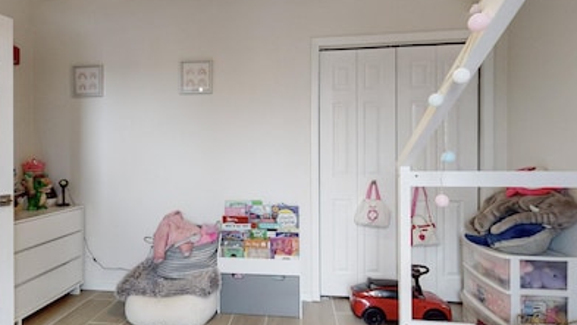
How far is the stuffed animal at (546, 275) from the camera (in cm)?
185.4
